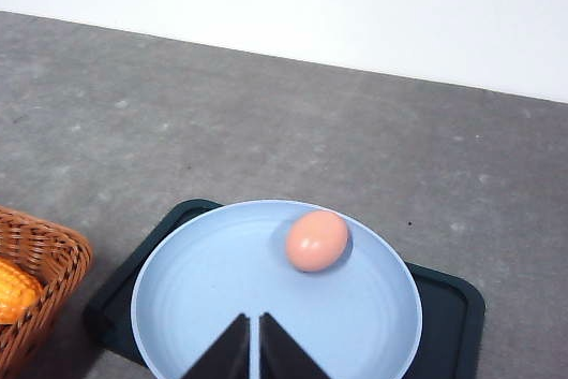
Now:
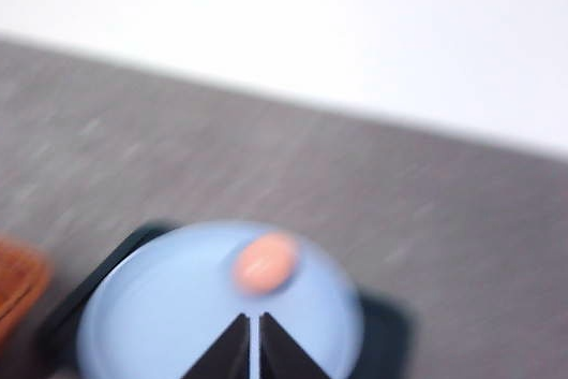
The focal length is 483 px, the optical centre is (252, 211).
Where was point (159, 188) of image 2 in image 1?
[196, 164]
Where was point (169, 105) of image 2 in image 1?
[202, 78]
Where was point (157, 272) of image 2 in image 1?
[200, 251]
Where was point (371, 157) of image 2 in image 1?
[421, 123]
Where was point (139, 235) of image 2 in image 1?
[178, 215]
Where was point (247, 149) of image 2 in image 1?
[286, 121]
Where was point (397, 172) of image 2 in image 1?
[450, 138]
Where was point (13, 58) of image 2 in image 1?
[41, 38]
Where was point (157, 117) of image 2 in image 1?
[190, 91]
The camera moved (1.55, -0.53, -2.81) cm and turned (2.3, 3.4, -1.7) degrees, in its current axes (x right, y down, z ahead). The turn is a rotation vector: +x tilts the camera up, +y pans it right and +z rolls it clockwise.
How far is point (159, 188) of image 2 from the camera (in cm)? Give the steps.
Match in image 1: (196, 164)
Lens distortion: small
With the camera's turn undone = (196, 164) rotated by (-2.3, -3.4, 1.7) degrees = (168, 181)
Parallax in x = 168 − 159 = 9 px, too small to triangulate
Depth by eye ≈ 52.8 cm
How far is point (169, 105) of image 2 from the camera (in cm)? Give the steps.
Match in image 1: (202, 78)
Lens distortion: small
With the camera's turn undone = (202, 78) rotated by (-2.3, -3.4, 1.7) degrees = (177, 96)
Parallax in y = 96 − 105 = -9 px, too small to triangulate
Depth by eye ≈ 67.8 cm
